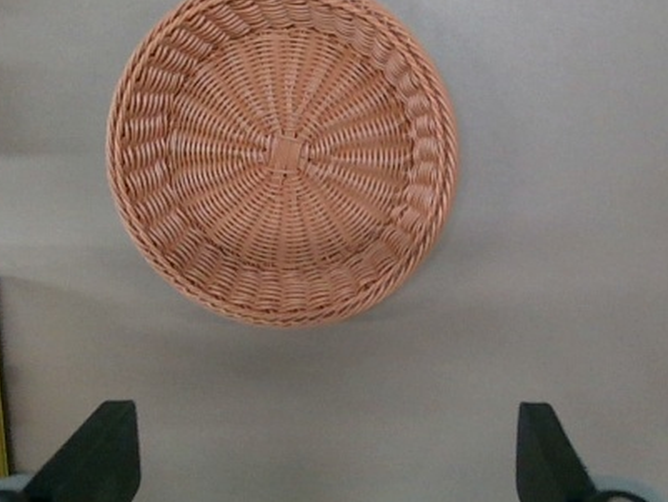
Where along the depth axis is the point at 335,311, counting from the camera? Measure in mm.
568 mm
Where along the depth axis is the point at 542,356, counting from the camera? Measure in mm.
618 mm
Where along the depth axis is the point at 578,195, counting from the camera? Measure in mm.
578 mm
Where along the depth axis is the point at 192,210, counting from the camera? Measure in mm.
595 mm
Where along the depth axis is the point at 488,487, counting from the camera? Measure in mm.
655 mm
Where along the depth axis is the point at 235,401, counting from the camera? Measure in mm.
653 mm
